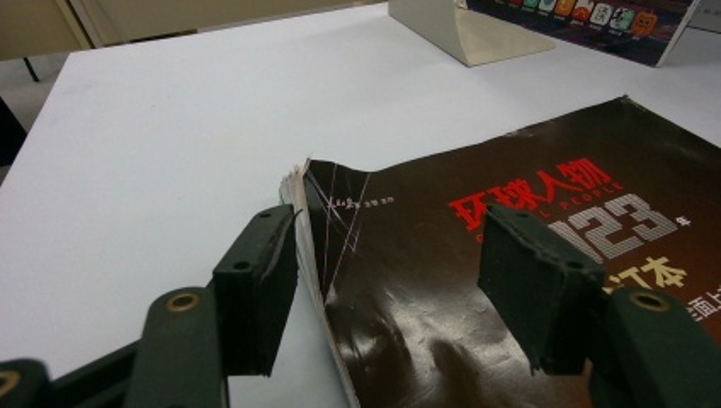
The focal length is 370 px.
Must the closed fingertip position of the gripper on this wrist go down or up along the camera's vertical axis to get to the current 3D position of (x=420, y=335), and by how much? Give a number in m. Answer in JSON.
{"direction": "down", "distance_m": 0.034}

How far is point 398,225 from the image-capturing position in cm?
15.1

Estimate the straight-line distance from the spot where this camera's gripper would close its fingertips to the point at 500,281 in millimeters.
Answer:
37

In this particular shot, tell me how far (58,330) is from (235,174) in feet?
0.32

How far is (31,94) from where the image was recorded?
1676 mm

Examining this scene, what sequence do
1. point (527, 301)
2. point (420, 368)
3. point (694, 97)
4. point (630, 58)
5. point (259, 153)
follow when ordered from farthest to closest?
point (630, 58) > point (694, 97) > point (259, 153) > point (420, 368) > point (527, 301)

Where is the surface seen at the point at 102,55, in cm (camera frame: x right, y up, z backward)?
(-22.0, 12.8, -31.3)

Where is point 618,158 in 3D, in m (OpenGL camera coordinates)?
(0.127, 0.022, -0.180)

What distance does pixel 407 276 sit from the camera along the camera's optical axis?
133 mm

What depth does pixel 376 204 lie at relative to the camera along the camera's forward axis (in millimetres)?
159

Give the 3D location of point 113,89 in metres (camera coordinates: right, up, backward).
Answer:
(-0.180, 0.084, -0.267)

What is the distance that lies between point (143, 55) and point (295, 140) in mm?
198

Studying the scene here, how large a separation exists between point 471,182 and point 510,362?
0.273ft

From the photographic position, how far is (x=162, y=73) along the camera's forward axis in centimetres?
28.2

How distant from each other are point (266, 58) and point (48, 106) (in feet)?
0.51

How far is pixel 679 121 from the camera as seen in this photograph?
0.21 metres

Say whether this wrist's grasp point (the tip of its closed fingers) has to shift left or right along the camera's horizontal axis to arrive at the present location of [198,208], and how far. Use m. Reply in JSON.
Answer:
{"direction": "left", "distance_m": 0.086}

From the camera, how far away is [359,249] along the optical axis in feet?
0.46

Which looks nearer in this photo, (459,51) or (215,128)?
(215,128)

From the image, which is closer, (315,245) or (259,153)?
(315,245)

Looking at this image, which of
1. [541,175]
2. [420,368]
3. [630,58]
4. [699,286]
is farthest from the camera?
[630,58]

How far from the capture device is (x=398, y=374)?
10.7 centimetres

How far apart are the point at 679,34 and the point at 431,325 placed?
0.901 ft

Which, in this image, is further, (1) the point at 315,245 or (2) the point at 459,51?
(2) the point at 459,51

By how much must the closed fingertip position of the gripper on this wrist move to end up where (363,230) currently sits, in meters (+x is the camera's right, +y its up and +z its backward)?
(-0.008, -0.003, -0.033)

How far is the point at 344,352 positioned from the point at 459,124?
0.15m

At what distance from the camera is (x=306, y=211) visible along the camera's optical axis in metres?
0.13
